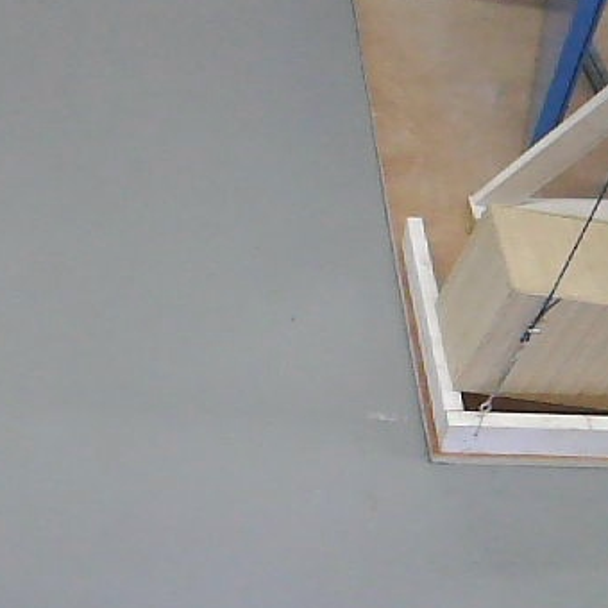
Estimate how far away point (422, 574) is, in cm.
140.9
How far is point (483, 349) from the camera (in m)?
1.46
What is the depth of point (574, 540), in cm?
144.5
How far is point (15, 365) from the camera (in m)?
1.69
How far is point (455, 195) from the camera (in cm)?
201.9
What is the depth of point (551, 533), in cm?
147.1
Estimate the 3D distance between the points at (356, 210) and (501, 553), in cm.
88.1
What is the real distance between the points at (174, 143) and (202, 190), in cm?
19.4
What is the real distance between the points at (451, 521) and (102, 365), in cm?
70.1
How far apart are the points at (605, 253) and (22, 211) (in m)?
1.23
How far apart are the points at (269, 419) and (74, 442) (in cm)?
35.4
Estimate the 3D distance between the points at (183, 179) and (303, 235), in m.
0.34
